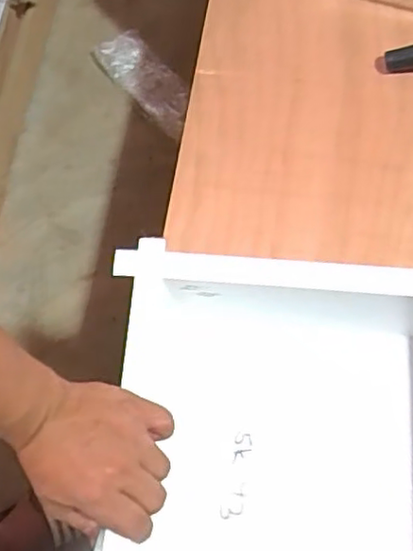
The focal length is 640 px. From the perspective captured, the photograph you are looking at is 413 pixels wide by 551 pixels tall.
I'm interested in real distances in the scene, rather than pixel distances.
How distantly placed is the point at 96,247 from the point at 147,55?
0.450 m

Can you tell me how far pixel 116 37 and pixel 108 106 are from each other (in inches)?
6.71

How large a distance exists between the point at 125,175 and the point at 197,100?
495 mm

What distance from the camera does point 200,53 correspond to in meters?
0.838

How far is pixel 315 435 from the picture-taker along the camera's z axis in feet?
2.424

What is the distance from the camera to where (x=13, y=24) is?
122.3 centimetres

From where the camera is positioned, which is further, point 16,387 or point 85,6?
point 85,6

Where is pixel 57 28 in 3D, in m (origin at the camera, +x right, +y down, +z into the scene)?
(-0.351, -0.579, 1.430)

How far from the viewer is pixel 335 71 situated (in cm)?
82.6

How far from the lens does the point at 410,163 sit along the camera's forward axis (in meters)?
0.796

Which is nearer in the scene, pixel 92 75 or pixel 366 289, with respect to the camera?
pixel 366 289

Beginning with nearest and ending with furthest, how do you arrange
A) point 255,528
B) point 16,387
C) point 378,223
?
point 16,387
point 255,528
point 378,223

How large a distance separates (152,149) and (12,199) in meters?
0.309

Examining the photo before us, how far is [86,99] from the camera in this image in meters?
1.350

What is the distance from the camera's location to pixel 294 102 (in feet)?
2.687

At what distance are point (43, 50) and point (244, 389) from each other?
1035 millimetres

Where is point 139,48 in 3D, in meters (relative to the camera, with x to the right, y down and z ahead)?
(-0.149, -0.502, 1.358)

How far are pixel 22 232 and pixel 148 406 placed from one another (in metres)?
0.865

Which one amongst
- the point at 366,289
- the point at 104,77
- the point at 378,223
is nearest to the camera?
the point at 366,289

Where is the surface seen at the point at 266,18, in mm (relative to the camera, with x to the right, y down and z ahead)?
(83, -356, 850)

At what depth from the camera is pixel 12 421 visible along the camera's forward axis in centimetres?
46.4

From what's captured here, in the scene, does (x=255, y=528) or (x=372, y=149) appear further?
(x=372, y=149)

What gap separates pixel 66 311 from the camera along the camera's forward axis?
126.3cm
